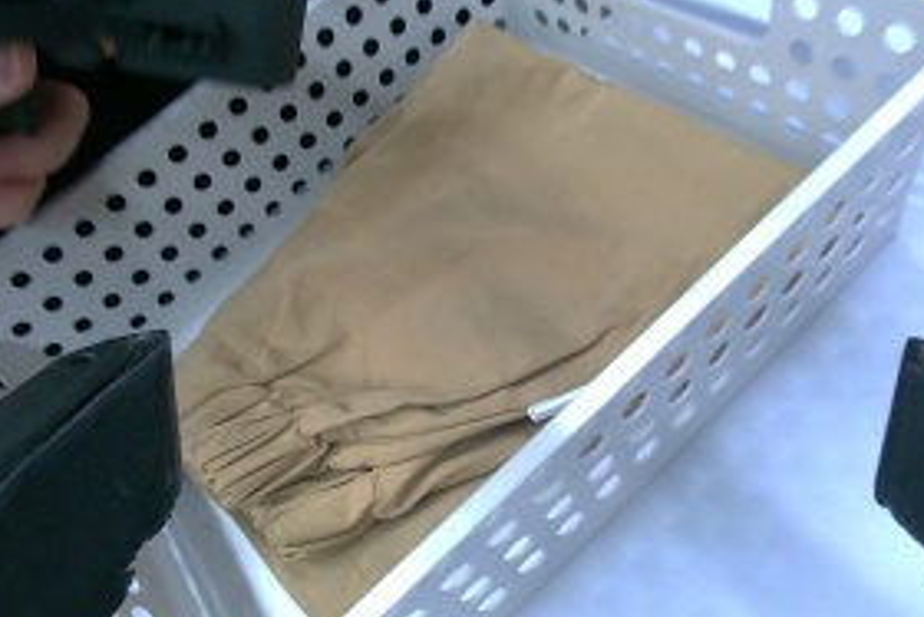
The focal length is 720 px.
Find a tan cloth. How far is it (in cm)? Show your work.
Location: (536, 206)
Edge pixels: (230, 506), (636, 100)
Span in the image = √((636 − 230)² + (506 − 100)²) = 574 px
Physical span ≈ 21.0 cm
Distance = focal length × physical span / span in the image = 720 × 21.0 / 574 = 26.3 cm
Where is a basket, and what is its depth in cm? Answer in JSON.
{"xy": [823, 74], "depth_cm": 22.0}
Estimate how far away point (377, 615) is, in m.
0.14
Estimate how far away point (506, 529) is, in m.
0.17
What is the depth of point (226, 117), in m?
0.28
